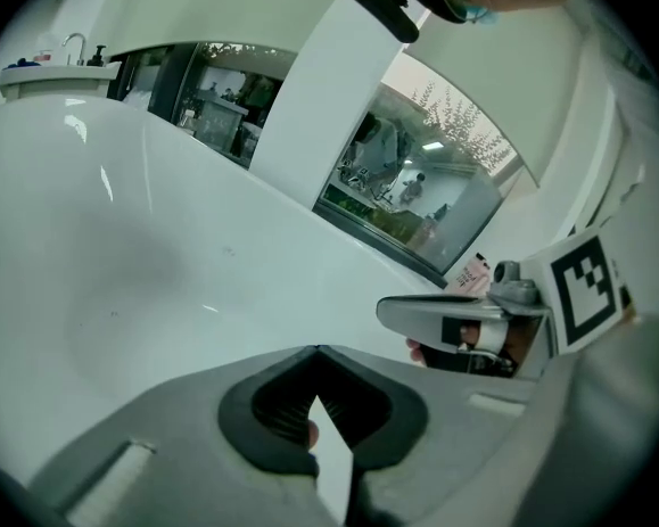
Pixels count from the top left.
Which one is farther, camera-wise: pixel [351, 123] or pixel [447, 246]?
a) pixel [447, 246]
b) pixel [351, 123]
a)
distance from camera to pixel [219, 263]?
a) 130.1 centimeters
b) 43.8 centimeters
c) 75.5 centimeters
b)
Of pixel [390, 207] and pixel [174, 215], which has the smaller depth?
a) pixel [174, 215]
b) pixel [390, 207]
a)
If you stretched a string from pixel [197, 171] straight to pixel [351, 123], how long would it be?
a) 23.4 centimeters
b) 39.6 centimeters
b)
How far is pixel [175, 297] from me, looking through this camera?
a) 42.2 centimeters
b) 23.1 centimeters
a)
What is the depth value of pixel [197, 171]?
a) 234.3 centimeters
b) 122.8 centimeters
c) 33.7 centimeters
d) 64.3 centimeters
c)
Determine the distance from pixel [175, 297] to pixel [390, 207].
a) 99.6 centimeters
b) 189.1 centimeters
a)
